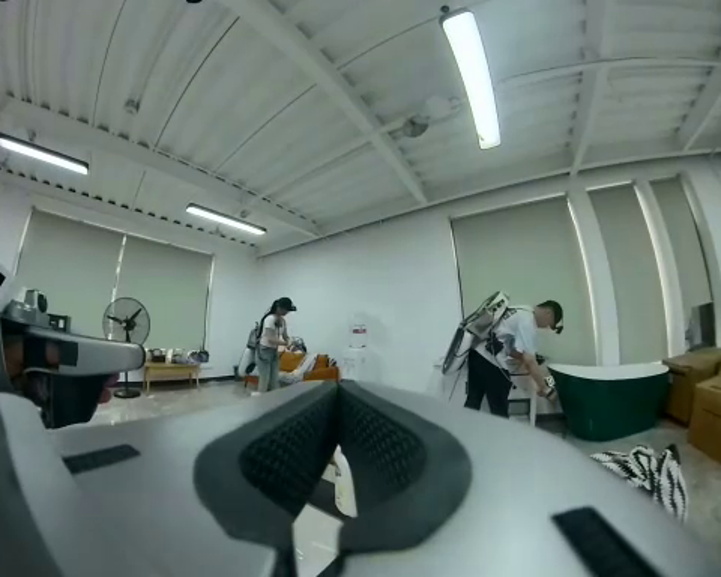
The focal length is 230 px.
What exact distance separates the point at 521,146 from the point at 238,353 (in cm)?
557.3

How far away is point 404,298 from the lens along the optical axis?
3.043 meters

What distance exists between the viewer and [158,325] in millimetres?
3092

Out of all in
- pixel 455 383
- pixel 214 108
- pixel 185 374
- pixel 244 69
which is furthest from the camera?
pixel 185 374

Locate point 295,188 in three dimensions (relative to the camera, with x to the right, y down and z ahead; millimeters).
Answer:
(-834, -1287, 2678)

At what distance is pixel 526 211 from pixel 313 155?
260.7 cm

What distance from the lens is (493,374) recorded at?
1.645 m

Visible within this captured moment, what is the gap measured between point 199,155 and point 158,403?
10.228 ft

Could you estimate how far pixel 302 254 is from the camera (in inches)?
162.58

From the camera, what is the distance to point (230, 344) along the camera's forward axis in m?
4.093

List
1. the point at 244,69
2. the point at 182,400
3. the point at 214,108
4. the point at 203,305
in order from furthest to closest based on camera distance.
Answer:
the point at 203,305 > the point at 182,400 > the point at 214,108 > the point at 244,69

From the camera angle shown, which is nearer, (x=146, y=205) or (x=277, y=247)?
(x=146, y=205)

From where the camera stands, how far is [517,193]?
2418 mm

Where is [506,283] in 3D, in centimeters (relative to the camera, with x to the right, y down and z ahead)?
(174.3, -4.3, 247.2)

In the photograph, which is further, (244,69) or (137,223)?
(137,223)

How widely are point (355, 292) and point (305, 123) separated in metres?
2.352

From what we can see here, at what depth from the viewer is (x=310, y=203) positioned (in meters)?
3.072

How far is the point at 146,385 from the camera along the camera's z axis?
8.500 ft

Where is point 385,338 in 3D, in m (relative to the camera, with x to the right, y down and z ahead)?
(0.342, 0.691, 3.088)

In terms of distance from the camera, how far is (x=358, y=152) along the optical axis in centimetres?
209.8

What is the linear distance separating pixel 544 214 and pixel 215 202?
173.51 inches

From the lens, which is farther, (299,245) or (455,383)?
(299,245)

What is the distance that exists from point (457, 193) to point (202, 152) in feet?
9.707
